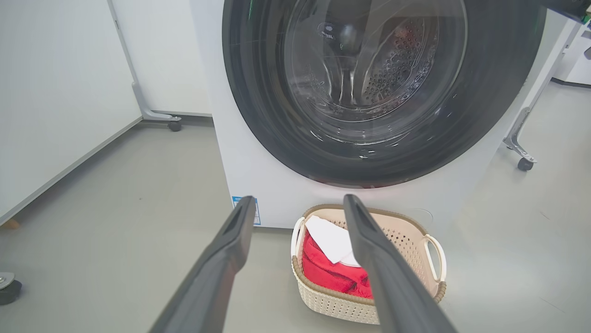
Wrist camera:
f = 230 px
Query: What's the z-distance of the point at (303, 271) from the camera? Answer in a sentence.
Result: The point at (303, 271) sits about 48.9 centimetres away.
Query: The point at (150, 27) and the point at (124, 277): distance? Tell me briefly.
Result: 97.2 centimetres
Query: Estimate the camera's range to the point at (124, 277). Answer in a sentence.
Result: The depth is 52.8 centimetres.
